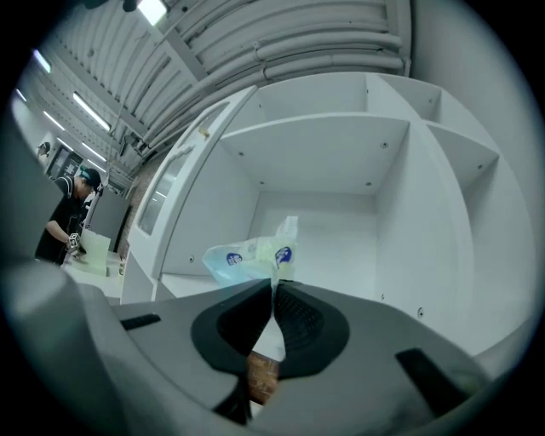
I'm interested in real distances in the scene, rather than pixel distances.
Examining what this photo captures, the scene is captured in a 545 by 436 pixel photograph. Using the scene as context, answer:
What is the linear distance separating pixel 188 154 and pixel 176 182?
0.389 ft

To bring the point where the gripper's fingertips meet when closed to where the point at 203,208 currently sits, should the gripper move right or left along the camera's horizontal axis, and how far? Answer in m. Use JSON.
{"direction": "left", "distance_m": 0.142}

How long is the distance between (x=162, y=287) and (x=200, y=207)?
0.172 m

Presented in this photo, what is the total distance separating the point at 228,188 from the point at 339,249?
0.330 metres

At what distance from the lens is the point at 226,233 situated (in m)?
0.326

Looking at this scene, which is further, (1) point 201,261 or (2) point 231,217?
(2) point 231,217

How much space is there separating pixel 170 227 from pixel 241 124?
1.083 feet

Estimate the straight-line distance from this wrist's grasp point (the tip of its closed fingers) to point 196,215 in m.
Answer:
0.207

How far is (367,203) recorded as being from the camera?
32.1 centimetres

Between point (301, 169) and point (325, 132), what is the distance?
0.120m

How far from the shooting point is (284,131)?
0.713 feet

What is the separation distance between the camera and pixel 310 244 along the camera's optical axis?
343 mm

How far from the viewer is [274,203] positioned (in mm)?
429

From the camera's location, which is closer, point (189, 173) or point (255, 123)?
point (189, 173)

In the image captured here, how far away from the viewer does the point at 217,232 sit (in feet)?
0.969

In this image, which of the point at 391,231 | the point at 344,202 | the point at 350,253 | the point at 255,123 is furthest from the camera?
the point at 255,123

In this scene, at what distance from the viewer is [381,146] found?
18.0 centimetres

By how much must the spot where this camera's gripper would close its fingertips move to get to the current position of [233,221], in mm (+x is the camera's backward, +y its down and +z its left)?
(-241, -39, 103)

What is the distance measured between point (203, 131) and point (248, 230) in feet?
1.016

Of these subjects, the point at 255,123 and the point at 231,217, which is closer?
the point at 231,217

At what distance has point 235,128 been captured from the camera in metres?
0.306

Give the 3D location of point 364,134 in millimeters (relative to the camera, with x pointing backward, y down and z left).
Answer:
(-176, -144, -159)

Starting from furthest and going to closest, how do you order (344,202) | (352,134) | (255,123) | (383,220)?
1. (255,123)
2. (344,202)
3. (383,220)
4. (352,134)

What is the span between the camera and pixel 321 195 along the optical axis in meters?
0.381

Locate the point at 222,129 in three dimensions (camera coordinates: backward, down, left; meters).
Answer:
(-0.269, -0.217, 0.126)

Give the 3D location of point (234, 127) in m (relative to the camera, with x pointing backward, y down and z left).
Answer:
(-0.302, -0.245, 0.106)

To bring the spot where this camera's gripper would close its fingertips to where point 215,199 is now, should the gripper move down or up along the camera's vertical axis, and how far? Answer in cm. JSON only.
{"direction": "up", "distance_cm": 9.2}
